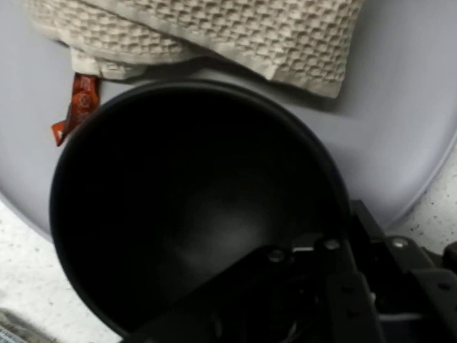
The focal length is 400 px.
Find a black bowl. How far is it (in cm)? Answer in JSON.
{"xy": [178, 189], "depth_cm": 18.8}
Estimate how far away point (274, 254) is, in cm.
12.1
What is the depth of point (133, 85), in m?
0.21
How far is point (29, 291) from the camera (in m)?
0.24
